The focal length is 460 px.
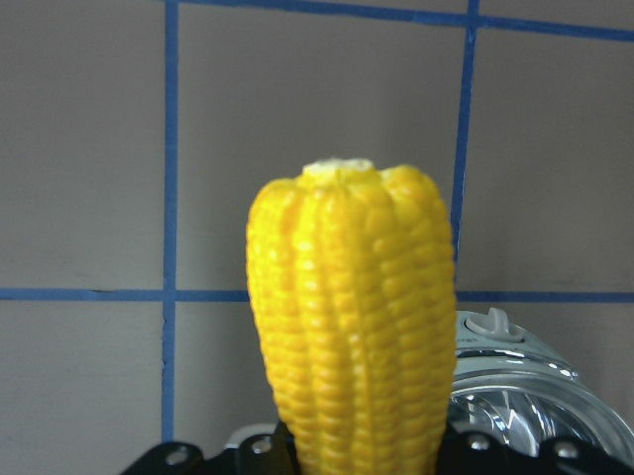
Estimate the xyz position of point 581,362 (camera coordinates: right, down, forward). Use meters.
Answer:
(0.246, 0.119, 0.432)

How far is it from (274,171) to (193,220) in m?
0.077

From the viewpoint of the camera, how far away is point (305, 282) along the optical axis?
0.322 ft

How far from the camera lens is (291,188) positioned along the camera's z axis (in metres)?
0.103

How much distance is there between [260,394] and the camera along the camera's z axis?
1.303ft

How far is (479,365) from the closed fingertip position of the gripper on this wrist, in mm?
153

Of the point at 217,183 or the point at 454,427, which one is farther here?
the point at 217,183

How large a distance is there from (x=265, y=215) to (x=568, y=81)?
1.305 ft

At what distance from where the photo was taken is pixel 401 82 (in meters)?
0.382

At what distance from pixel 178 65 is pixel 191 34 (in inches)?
1.04

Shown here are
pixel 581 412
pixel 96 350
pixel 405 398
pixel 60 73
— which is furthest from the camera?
pixel 96 350

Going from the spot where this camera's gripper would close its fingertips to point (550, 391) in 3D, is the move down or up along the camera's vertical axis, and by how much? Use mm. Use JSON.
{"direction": "down", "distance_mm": 39}

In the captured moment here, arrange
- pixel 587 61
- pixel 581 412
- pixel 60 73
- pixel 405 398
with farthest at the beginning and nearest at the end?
pixel 587 61, pixel 60 73, pixel 581 412, pixel 405 398

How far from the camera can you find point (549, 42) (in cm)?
39.4

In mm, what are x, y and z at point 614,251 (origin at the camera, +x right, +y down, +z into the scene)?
(272, 14, 424)

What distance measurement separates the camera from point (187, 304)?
1.250 ft

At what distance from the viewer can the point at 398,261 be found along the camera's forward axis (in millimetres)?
99

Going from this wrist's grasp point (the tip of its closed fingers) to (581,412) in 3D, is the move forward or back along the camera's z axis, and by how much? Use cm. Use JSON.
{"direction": "forward", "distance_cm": 13.5}

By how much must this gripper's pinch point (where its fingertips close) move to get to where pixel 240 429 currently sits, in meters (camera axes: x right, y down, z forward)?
(-0.082, 0.110, 0.238)

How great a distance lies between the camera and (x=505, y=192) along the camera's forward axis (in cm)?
40.5

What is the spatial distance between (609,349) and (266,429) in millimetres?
430

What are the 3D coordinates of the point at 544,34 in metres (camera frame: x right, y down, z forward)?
(0.192, -0.175, 0.393)

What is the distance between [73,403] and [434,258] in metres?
0.383

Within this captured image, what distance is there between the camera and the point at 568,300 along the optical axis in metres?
0.423

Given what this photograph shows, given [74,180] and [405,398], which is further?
[74,180]

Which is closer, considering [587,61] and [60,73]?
[60,73]

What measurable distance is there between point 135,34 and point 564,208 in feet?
1.281
